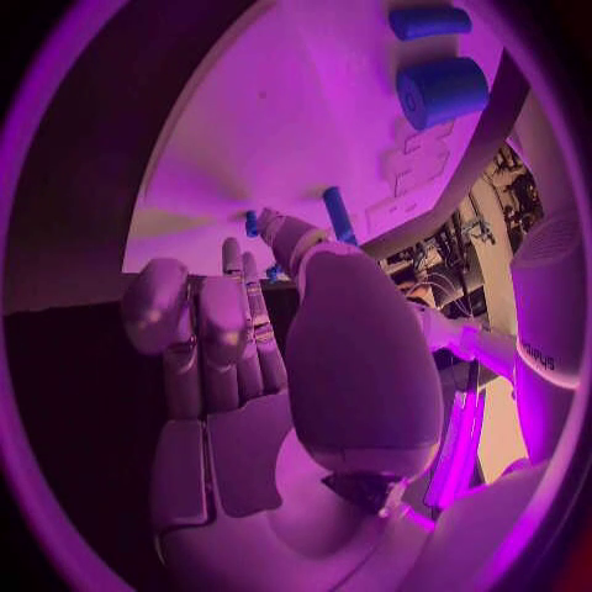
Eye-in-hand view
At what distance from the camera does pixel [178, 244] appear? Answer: 12.9 centimeters
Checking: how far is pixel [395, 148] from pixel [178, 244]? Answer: 21.0 centimeters
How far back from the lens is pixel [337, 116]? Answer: 7.9 centimeters
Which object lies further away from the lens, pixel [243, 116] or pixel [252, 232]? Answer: pixel [252, 232]
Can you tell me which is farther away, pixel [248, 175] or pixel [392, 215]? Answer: pixel [392, 215]
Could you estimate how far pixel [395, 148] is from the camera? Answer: 11.0 centimeters
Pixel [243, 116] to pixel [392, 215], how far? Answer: 26.6 centimeters
